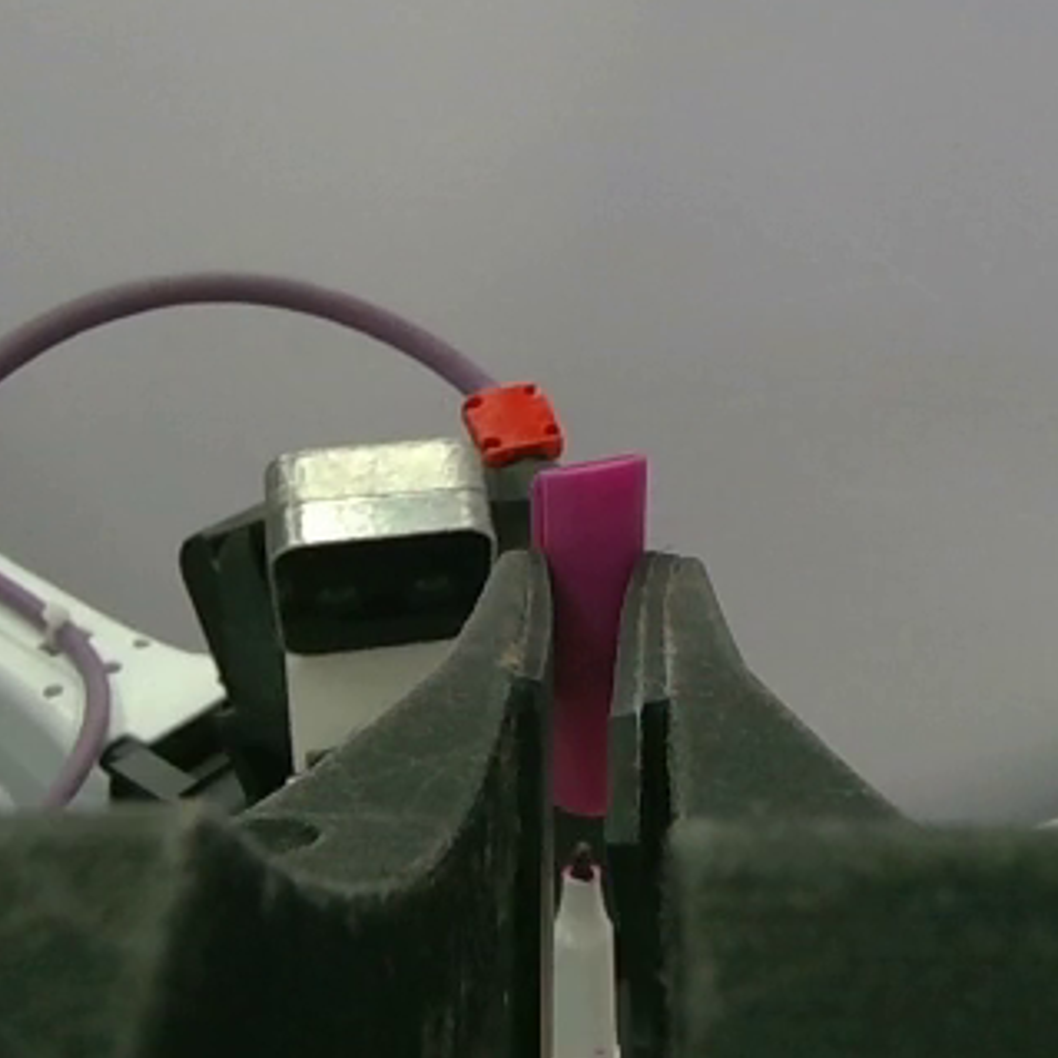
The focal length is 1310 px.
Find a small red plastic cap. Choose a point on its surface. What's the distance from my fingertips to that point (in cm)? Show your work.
Where the fingertips would meet: pixel (606, 574), depth ~ 14.9 cm
Small red plastic cap: pixel (509, 422), depth ~ 26.6 cm
Forward = object depth - fingertip depth = 26.6 - 14.9 = 11.7 cm
Right of the fingertips ~ -2.5 cm
Down from the fingertips ~ -1.6 cm
Total distance = sqrt(forward**2 + right**2 + down**2) = sqrt(11.7**2 + (-2.5)**2 + (-1.6)**2) = 12.1 cm
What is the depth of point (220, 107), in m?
0.71
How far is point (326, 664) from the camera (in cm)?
26.2
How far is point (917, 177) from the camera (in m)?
0.79
